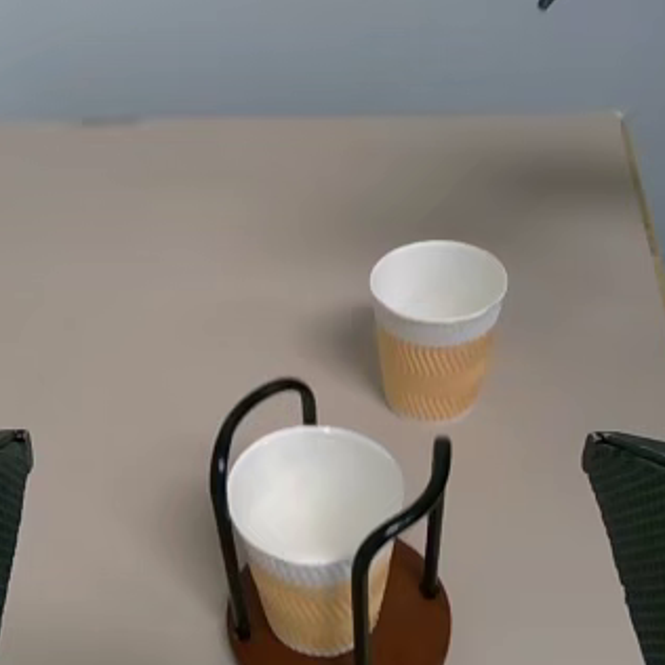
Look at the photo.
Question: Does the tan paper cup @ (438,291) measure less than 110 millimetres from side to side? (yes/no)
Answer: Yes

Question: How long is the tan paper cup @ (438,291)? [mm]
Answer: ~98 millimetres

